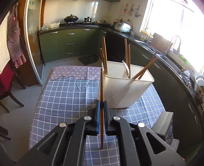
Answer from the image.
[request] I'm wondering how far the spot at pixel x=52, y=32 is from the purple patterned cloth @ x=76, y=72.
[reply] Around 1.324 m.
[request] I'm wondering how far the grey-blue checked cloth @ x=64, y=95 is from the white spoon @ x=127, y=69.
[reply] Around 0.246 m.
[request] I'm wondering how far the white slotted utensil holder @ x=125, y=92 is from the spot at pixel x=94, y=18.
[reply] Around 2.207 m.
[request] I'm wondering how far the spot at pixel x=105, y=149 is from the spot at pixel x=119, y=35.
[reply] Around 1.287 m.
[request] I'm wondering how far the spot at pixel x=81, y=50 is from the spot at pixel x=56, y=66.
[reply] Around 0.660 m.
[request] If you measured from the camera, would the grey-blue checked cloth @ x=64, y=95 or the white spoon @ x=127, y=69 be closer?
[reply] Going with the white spoon.
